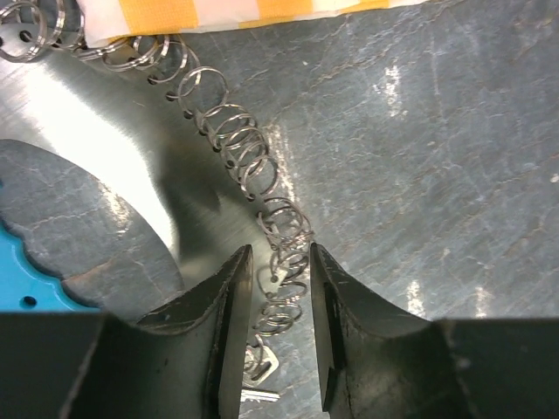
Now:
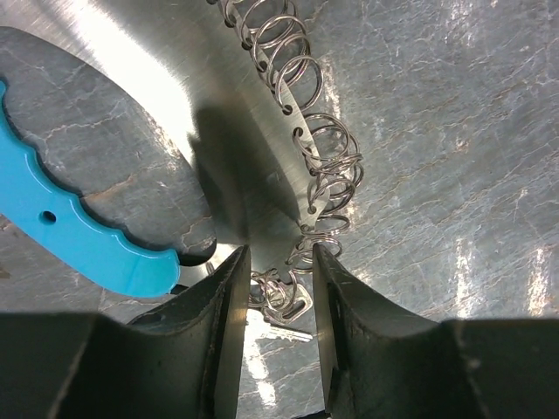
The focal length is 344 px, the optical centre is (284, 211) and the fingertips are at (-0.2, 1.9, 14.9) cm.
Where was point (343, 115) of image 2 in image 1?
[297, 198]
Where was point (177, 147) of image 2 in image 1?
[155, 231]
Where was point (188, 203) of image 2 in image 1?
[163, 279]
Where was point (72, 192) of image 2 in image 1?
[53, 276]
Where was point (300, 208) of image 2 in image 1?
[264, 278]
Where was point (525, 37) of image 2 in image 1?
[430, 136]
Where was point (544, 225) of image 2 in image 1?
[466, 277]
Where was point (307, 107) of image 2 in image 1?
[267, 194]
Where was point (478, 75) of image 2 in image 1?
[400, 163]
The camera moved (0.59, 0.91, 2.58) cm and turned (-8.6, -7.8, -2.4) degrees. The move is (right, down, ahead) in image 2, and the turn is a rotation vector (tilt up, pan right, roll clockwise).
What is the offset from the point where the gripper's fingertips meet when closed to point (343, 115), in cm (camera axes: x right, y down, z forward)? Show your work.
Same point in image 1: (297, 198)
Lens distortion: small
Without the rotation = (297, 198) rotated by (8.6, 7.8, 2.4) degrees = (347, 147)
Shift in y = 147 − 115 = 32 px
Pixels from centre = 147 − 211 = -64 px
Depth = (focal length × move down − pixels from centre × move ahead) / shift = (344 × 0.91 − (-64) × 2.58) / 32 = (313.04 − (-165.12)) / 32 = 478.16 / 32 = 14.9 cm
Right of the camera = (x − centre x) × depth / focal length = (343 − 284) × 14.9 / 344 = 2.6 cm
Down from the camera = (y − centre y) × depth / focal length = (115 − 211) × 14.9 / 344 = -4.2 cm
Offset = (right, down, depth) − fingertips = (2.6, -4.2, 14.9) − (-0.2, 1.9, 14.9) = (2.8, -6.1, 0.0) cm
Would closing now pinch that exact spot? no
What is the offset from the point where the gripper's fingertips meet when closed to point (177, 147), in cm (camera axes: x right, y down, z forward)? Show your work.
Same point in image 1: (155, 231)
Lens distortion: small
Without the rotation = (155, 231) rotated by (8.6, 7.8, 2.4) degrees = (206, 175)
Shift in x = 206 − 177 = 29 px
Pixels from centre = 206 − 284 = -78 px
Depth = (focal length × move right − pixels from centre × move ahead) / shift = (344 × 0.59 − (-78) × 2.58) / 29 = (202.96 − (-201.24)) / 29 = 404.2 / 29 = 13.9 cm
Right of the camera = (x − centre x) × depth / focal length = (177 − 284) × 13.9 / 344 = -4.3 cm
Down from the camera = (y − centre y) × depth / focal length = (147 − 211) × 13.9 / 344 = -2.6 cm
Offset = (right, down, depth) − fingertips = (-4.3, -2.6, 13.9) − (-0.2, 1.9, 14.9) = (-4.1, -4.5, -1.0) cm
Would closing now pinch that exact spot? no
